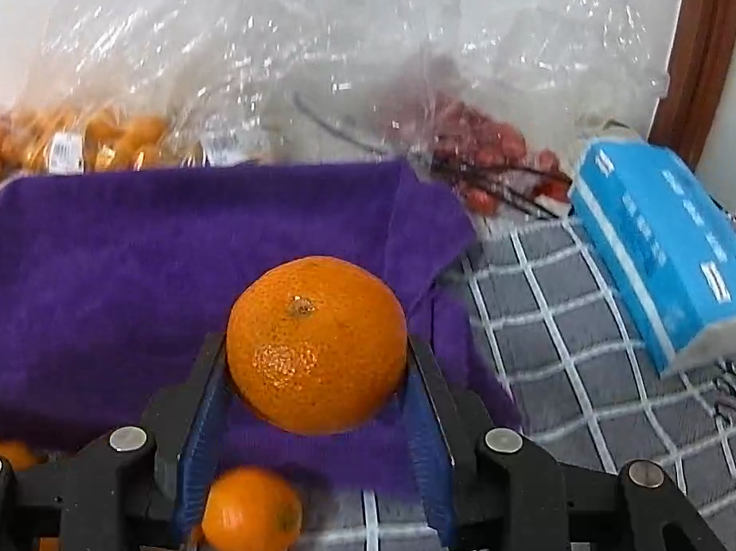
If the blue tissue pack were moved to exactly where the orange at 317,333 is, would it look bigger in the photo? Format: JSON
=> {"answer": "yes"}
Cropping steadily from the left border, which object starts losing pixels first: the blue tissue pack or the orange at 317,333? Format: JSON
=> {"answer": "the orange"}
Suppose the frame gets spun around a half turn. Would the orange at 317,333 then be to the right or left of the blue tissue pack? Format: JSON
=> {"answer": "right"}
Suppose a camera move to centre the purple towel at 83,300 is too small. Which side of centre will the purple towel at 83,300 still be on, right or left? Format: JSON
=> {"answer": "left"}
